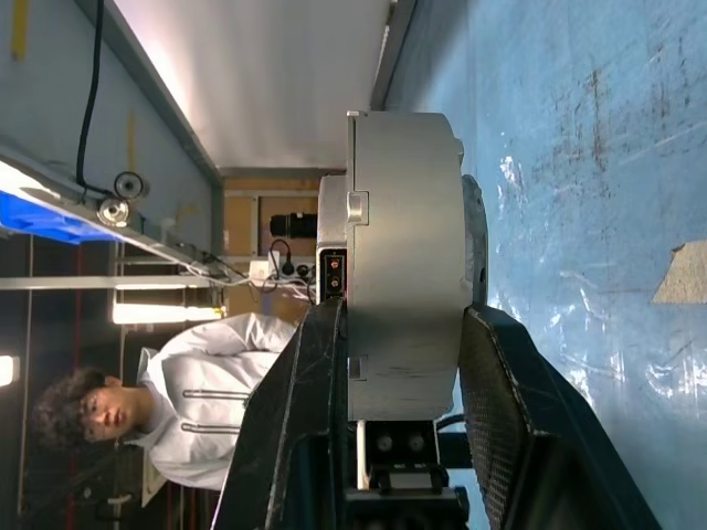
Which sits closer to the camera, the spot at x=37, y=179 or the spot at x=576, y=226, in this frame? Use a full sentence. For the spot at x=37, y=179 versus the spot at x=576, y=226, closer to the camera is the spot at x=576, y=226.
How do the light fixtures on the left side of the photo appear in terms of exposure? Bright and overexposed
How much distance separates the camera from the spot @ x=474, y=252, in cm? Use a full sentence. The camera's distance to the spot @ x=474, y=252 comes out to 9.8 cm.
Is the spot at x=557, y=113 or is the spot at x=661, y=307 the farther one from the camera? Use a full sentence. Between the spot at x=557, y=113 and the spot at x=661, y=307, the object deeper in the scene is the spot at x=557, y=113.
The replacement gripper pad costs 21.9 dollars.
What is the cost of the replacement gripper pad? The replacement gripper pad costs 21.9 dollars.
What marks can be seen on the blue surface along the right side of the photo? The blue surface has dark scuffs, scratches and shiny wrinkles.
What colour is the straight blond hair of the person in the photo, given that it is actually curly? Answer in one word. Dark
